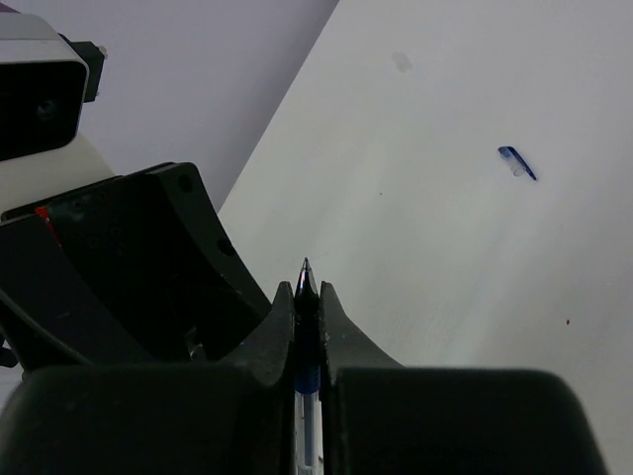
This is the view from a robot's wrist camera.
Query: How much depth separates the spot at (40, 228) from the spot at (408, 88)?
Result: Approx. 37.1 cm.
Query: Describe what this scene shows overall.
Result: A dark two-fingered gripper holds a pen upright with its tip pointing up, over a plain pale surface. A small blue cap with a clip lies on that surface, along with a few tiny dark specks. Part of a black and white device, which looks like robot hardware, is at the left.
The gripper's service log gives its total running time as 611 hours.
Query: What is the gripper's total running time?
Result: 611 hours
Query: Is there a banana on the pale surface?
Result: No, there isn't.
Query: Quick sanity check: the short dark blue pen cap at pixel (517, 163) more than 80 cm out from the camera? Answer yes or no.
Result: No.
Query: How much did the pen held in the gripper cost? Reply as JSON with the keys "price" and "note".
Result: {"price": null, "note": "The photo doesn't show what the pen cost."}
